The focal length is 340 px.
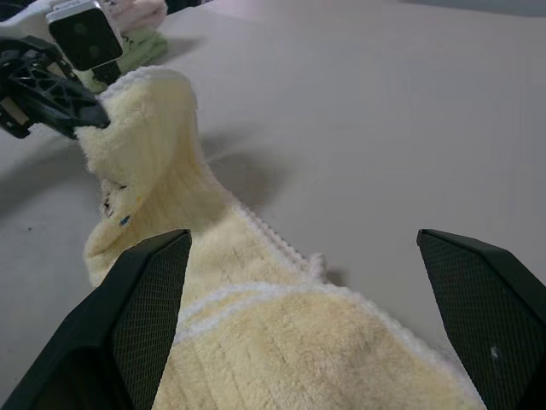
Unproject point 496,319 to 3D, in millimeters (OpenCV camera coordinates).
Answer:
(46, 23, 68)

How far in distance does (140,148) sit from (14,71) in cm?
9.0

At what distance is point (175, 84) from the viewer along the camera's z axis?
237 millimetres

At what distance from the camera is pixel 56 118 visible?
0.207 metres

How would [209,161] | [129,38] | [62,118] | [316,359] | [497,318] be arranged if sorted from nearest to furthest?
1. [497,318]
2. [316,359]
3. [62,118]
4. [209,161]
5. [129,38]

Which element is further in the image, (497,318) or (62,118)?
(62,118)

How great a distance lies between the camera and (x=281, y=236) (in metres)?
0.225

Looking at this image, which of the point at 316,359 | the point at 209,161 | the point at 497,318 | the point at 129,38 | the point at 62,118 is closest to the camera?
the point at 497,318

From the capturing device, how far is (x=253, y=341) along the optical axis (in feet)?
0.549

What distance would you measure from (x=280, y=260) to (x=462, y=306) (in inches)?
5.31

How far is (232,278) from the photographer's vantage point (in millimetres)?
203

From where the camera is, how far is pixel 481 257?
7.4 centimetres

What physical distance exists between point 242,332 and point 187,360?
3.1cm

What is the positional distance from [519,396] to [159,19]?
0.589 m

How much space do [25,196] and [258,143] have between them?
0.215 metres

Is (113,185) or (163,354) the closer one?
(163,354)

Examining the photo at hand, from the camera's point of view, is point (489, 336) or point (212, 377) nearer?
point (489, 336)

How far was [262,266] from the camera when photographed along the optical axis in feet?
0.676

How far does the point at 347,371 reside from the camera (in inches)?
5.78

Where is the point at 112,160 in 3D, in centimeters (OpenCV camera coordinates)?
(-9.7, -2.8, 20.9)

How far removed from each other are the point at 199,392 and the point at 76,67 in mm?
242

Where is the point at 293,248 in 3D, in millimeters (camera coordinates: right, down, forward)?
(16, 28, 216)

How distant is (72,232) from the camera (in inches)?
10.19
